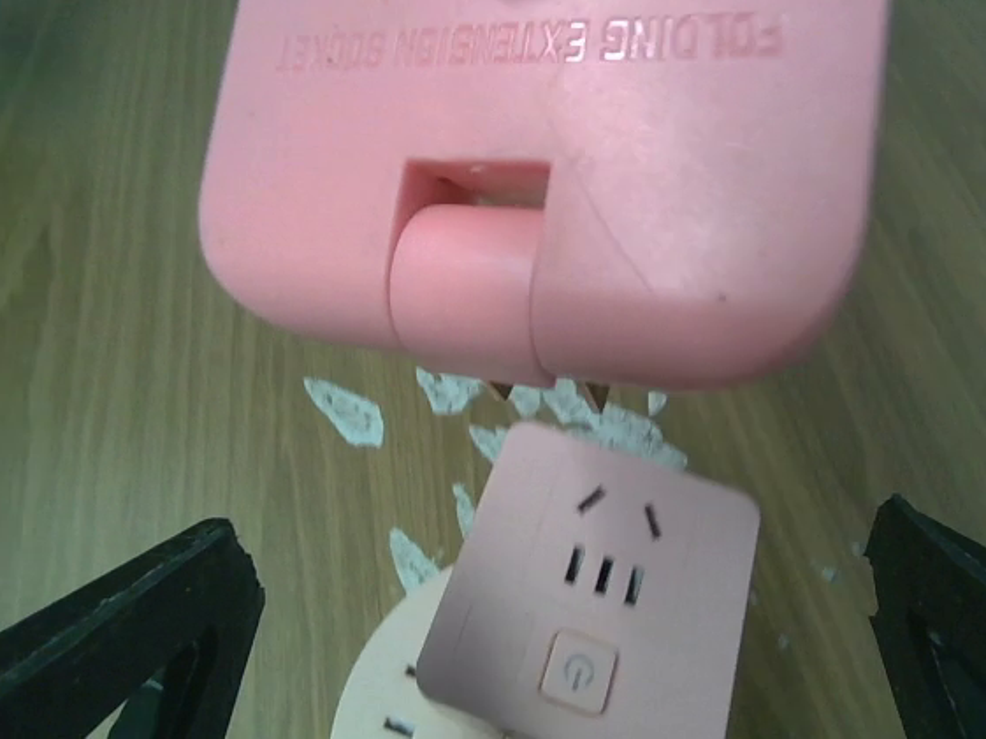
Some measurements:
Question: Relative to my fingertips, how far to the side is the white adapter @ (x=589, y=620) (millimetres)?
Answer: 5 millimetres right, roughly.

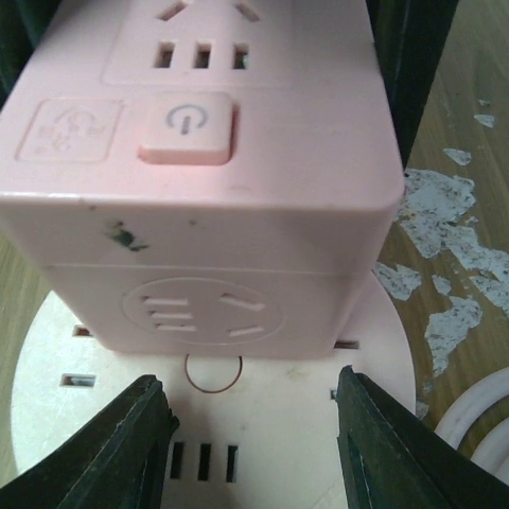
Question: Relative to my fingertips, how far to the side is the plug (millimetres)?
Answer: 9 millimetres left, roughly.

